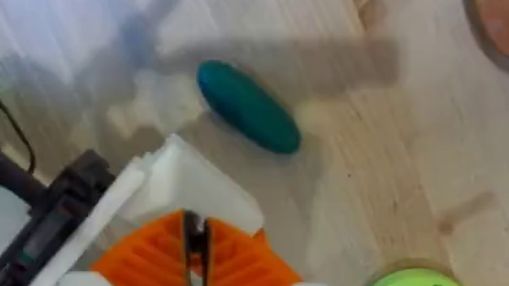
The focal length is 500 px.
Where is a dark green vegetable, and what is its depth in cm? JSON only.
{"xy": [248, 103], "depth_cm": 33.7}
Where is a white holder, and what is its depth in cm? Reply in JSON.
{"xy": [186, 185], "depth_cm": 20.1}
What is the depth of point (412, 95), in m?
0.358
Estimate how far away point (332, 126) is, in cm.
36.8
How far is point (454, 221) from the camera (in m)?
0.380
